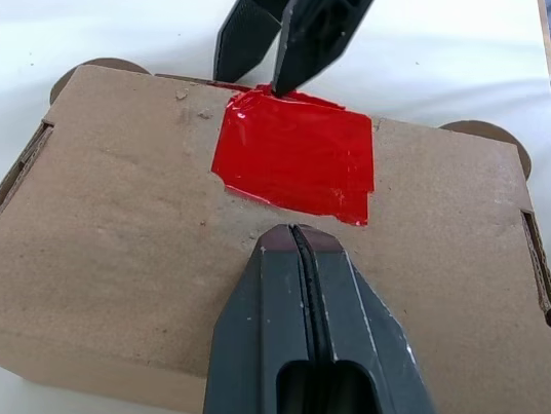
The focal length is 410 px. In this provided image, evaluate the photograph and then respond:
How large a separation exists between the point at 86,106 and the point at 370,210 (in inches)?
3.62

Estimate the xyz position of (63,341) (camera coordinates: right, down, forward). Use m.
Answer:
(-0.044, 0.028, 0.082)

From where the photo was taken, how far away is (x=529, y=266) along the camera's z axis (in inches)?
4.35

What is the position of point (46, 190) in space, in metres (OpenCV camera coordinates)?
(-0.060, -0.004, 0.105)

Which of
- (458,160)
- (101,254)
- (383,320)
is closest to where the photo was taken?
(383,320)

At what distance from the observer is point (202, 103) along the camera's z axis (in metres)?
0.13

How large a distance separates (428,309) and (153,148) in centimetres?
8.6

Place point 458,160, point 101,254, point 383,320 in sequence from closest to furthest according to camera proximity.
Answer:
1. point 383,320
2. point 101,254
3. point 458,160

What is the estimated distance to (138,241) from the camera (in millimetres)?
100

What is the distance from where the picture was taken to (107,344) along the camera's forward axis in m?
0.08

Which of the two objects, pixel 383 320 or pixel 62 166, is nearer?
pixel 383 320

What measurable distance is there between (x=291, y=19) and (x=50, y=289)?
10.4cm

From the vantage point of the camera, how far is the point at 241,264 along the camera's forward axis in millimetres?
101

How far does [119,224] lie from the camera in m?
0.10

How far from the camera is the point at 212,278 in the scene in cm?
9.7

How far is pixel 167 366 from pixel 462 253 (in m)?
0.08

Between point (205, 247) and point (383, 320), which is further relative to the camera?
point (205, 247)

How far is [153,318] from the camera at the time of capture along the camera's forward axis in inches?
3.47

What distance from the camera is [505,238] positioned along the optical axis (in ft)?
0.38

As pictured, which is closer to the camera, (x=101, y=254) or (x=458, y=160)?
(x=101, y=254)

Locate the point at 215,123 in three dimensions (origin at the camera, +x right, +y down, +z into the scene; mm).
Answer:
(-19, -26, 127)
